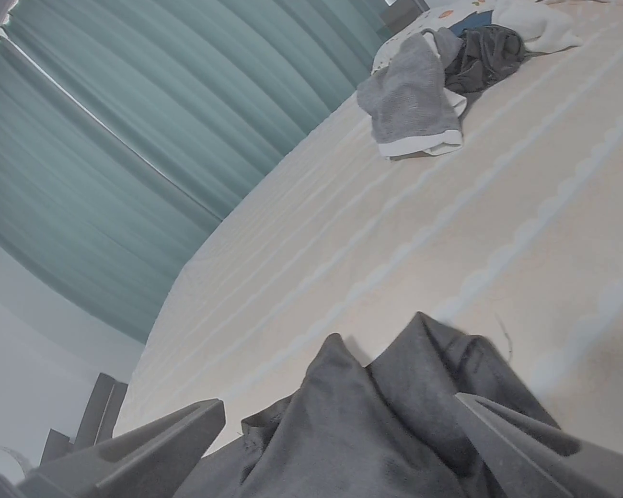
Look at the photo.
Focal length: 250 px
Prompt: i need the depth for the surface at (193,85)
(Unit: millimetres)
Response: 1222

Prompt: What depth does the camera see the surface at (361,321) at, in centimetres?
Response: 21.2

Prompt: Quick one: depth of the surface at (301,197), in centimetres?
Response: 56.4

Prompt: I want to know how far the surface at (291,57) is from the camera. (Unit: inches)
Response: 48.5

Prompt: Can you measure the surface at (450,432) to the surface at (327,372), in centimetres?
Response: 10.6

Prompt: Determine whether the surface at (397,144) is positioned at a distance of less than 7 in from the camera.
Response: Nope.

